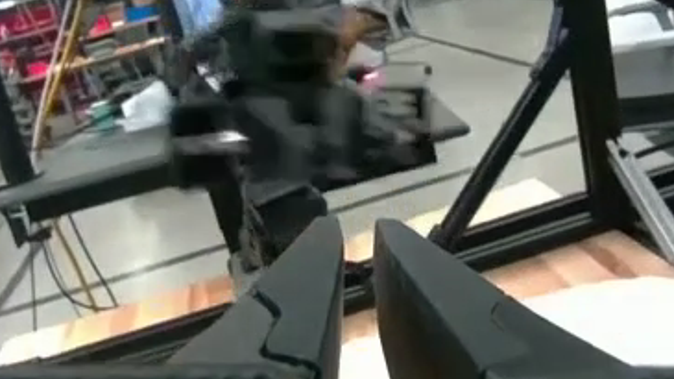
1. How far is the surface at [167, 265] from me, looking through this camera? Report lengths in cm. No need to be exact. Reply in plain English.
256 centimeters, roughly.
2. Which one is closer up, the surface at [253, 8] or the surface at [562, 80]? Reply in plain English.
I'd say the surface at [253, 8].
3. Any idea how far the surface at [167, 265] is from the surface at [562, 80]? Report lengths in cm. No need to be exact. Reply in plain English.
Just about 218 centimeters.
